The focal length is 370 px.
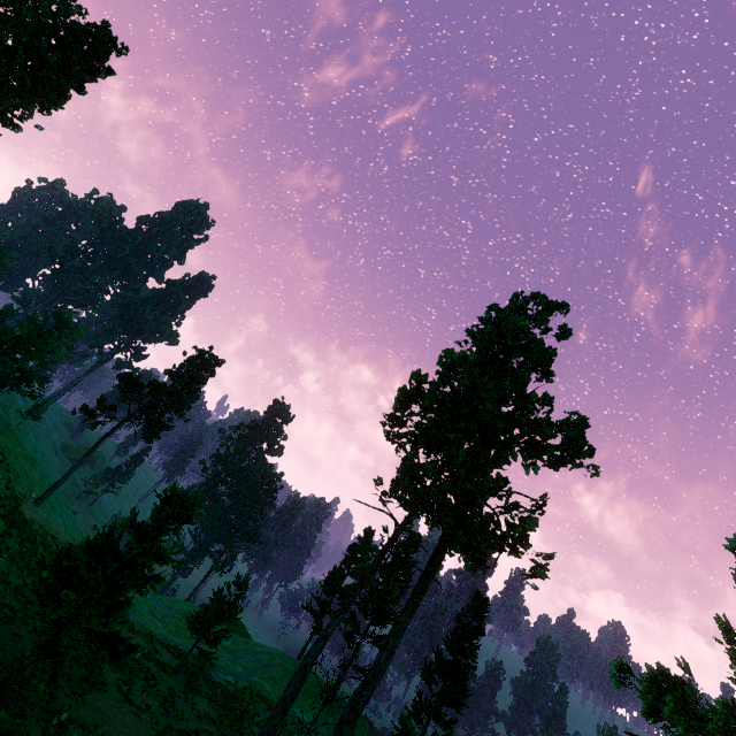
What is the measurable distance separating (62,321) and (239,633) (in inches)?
1975

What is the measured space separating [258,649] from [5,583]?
108ft

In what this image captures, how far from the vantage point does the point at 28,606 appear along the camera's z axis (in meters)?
16.4

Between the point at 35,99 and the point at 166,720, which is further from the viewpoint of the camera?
the point at 35,99

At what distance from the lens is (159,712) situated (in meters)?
17.3

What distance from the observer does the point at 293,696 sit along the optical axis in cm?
2102

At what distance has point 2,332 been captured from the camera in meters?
48.3

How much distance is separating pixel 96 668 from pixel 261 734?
9.53 m

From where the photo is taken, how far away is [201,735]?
1753 centimetres

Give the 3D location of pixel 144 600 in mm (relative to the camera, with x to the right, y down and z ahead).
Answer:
(-22717, 23651, 37375)

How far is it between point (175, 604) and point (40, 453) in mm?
46032

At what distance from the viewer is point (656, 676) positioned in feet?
40.4

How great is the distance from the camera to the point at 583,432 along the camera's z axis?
84.1 ft

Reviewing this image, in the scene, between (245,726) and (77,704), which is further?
(245,726)

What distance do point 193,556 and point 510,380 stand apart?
260 feet

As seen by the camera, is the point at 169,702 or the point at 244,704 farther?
the point at 244,704

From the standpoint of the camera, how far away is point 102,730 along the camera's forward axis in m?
14.6

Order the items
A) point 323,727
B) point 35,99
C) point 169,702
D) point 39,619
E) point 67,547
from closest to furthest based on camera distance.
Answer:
point 67,547, point 39,619, point 169,702, point 323,727, point 35,99

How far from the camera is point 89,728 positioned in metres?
14.4

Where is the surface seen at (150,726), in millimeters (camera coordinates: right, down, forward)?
(-9549, 15697, 16125)

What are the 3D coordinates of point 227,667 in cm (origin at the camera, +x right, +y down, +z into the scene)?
(-1169, 2487, 3055)

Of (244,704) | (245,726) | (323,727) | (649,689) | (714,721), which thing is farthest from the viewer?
(323,727)

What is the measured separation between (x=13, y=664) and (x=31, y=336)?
50.9 m
